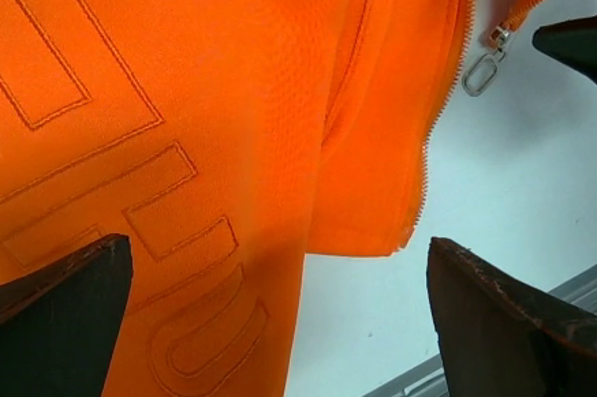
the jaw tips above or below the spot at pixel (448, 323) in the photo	above
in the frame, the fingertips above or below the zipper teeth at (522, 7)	below
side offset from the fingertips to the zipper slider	right: 0.110 m
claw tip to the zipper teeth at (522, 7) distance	0.210 m
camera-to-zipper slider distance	0.301 m
